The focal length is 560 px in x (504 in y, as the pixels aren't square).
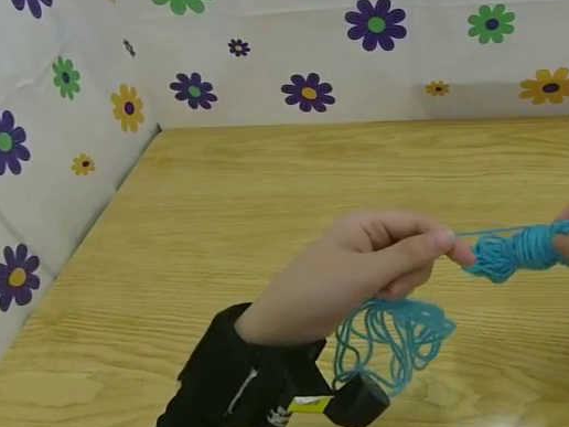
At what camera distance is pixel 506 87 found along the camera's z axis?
2.105ft

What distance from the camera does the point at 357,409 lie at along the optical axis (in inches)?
12.59

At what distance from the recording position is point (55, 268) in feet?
2.159

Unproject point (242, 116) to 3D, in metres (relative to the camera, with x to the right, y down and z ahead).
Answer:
(-0.055, -0.149, 0.793)

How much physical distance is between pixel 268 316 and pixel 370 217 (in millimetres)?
80

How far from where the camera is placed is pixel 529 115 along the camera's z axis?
0.669 meters

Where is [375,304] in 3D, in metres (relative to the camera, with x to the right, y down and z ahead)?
(0.056, 0.062, 0.345)

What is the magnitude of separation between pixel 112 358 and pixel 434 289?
299 mm

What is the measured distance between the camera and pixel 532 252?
0.356 meters

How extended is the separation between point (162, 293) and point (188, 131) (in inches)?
12.62

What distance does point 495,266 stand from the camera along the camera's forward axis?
0.375 m

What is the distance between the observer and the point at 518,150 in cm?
63.3

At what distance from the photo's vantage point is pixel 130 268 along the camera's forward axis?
641 millimetres

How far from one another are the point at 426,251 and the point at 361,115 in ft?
1.579

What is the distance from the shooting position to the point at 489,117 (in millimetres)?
686

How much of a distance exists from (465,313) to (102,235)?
426 millimetres

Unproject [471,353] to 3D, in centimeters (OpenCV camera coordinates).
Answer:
(15.7, 13.2, 46.0)
